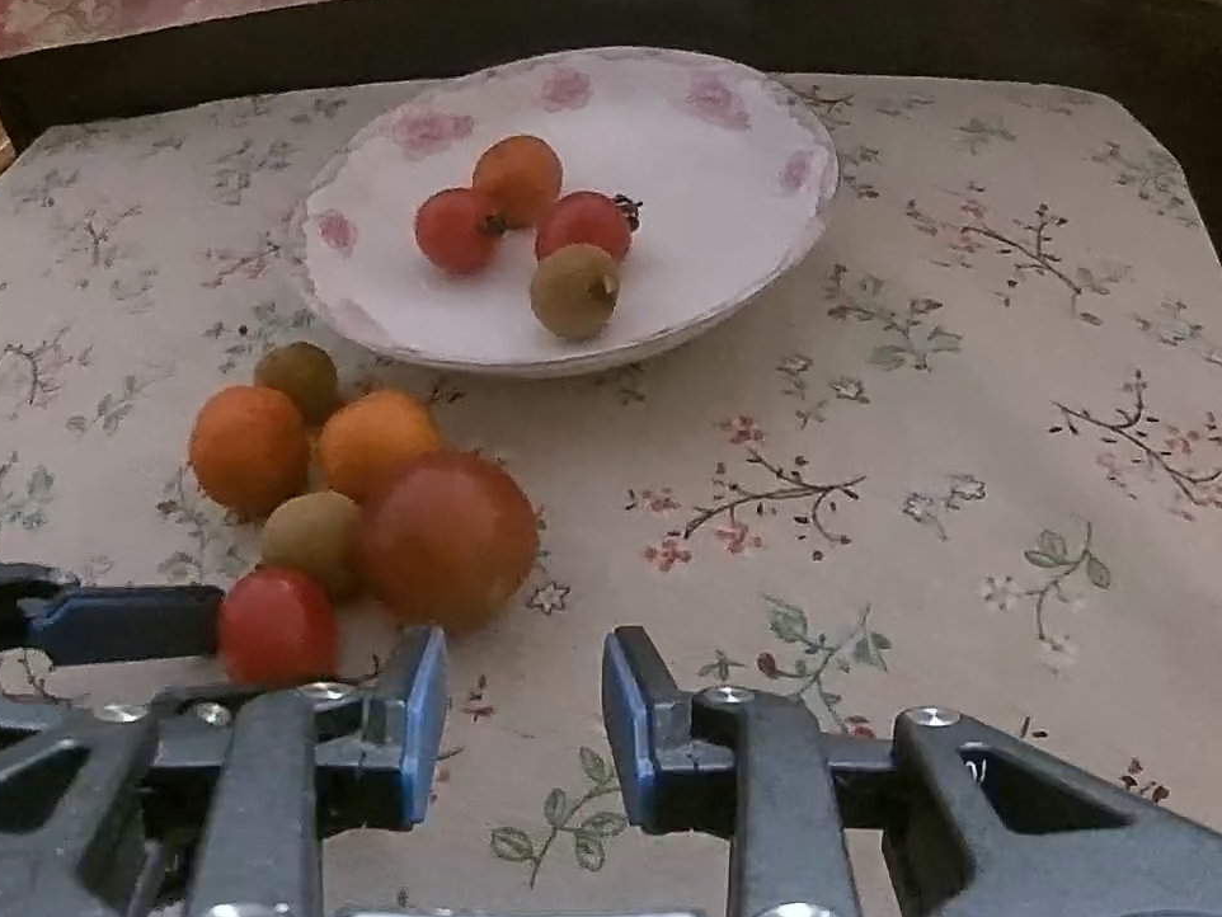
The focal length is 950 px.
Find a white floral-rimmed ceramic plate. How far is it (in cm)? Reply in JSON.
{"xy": [725, 156], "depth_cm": 32.5}
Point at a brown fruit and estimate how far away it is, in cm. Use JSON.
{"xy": [577, 288], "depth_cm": 27.2}
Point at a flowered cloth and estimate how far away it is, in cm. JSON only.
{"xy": [980, 466], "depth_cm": 23.1}
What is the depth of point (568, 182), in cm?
34.3
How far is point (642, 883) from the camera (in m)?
0.18
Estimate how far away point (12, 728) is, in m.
0.14
